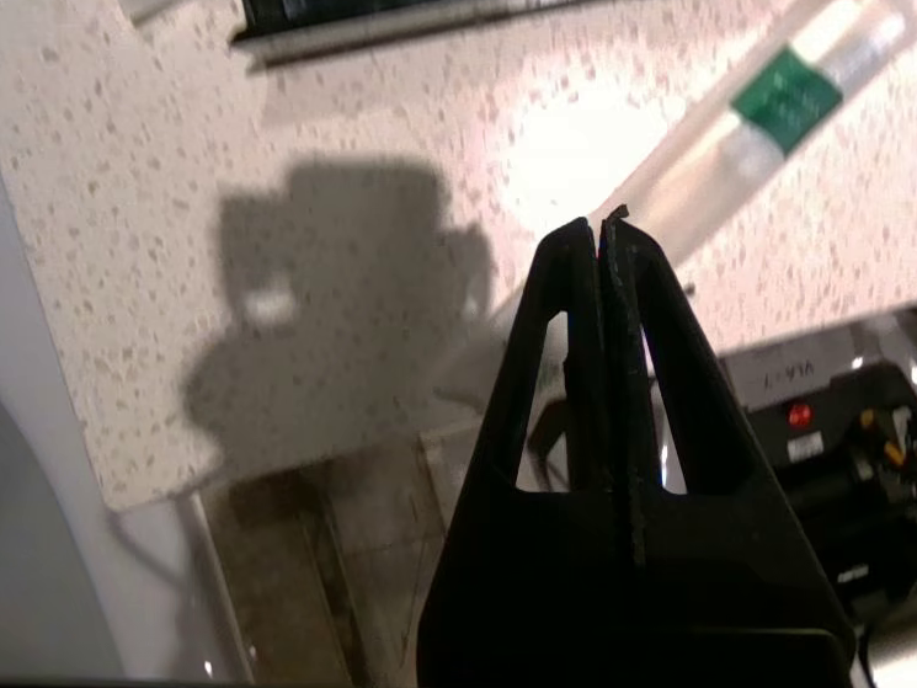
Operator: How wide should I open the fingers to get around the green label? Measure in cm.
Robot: Around 2.5 cm.
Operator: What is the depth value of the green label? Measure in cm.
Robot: Around 26.1 cm.
